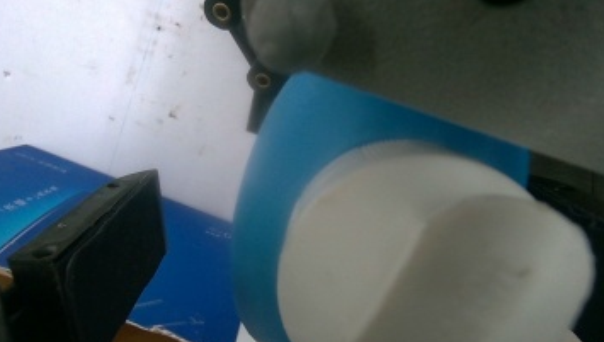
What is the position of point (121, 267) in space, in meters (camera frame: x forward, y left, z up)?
(0.092, 0.045, -0.024)

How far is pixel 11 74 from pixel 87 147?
9.3cm

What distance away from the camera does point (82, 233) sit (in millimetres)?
79

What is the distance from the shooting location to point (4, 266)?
0.201 metres

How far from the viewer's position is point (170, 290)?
0.795ft

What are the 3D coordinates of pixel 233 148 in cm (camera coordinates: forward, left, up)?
(34.4, 6.4, 2.1)

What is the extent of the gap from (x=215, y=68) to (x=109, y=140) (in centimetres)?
12.3

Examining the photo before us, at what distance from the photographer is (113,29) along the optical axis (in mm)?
317

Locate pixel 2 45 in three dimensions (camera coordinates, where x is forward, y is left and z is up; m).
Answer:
(0.321, 0.269, 0.113)

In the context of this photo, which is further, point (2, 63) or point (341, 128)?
point (2, 63)

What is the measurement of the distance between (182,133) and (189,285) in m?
0.147

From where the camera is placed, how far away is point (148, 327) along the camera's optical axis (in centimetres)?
20.8

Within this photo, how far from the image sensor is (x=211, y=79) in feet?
1.075

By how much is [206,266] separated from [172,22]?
208 mm

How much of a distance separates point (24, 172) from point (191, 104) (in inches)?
5.75

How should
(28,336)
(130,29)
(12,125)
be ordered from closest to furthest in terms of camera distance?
(28,336), (130,29), (12,125)

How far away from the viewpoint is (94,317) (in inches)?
3.14

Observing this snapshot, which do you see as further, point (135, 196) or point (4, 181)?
point (4, 181)

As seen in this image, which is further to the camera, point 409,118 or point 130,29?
point 130,29

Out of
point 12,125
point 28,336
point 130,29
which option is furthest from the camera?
point 12,125

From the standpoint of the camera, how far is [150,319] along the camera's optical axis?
21.3 cm

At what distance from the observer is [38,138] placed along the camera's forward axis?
1.126 ft

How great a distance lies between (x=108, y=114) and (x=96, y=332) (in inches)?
11.91
